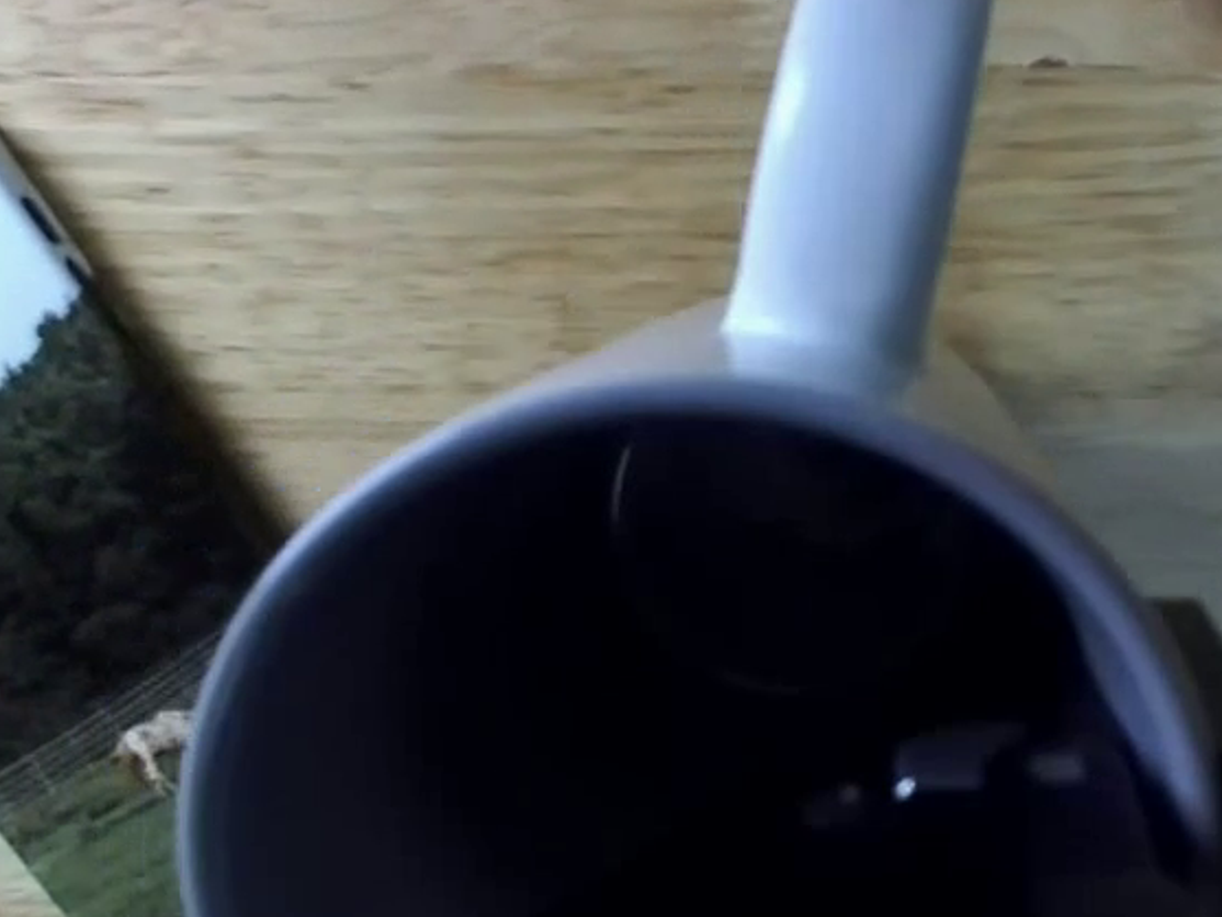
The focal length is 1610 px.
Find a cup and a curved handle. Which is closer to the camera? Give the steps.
Cup: pixel (729, 560), depth ≈ 24.3 cm
Curved handle: pixel (885, 44), depth ≈ 13.7 cm
Compare the depths: 13.7 < 24.3
Closer: curved handle
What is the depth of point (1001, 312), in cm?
25.5
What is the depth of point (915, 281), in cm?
14.0
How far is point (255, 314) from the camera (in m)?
0.26
